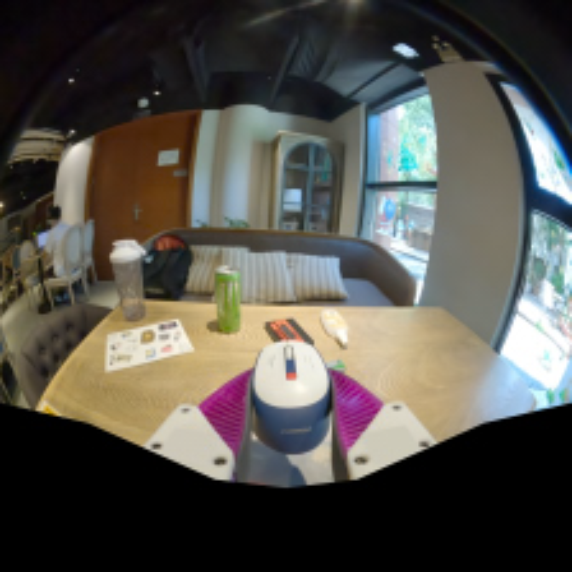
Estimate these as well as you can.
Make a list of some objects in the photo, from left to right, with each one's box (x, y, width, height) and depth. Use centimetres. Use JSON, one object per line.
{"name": "white sticker sheet", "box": [105, 319, 89, 54], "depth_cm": 42.3}
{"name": "clear shaker bottle", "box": [110, 240, 36, 82], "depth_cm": 45.2}
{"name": "gray sofa", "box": [143, 227, 273, 79], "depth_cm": 159.9}
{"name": "black backpack", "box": [143, 235, 49, 66], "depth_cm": 127.7}
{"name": "striped pillow", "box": [186, 245, 62, 49], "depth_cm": 144.2}
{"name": "green can", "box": [214, 266, 26, 69], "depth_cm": 48.3}
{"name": "striped pillow", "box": [222, 248, 74, 56], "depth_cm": 132.8}
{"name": "black and red packet", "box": [266, 319, 48, 26], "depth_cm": 52.9}
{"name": "glass door cabinet", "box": [271, 133, 71, 99], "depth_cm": 256.8}
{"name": "striped pillow", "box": [289, 253, 58, 48], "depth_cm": 137.7}
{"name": "white plastic tube", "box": [322, 309, 25, 38], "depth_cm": 56.6}

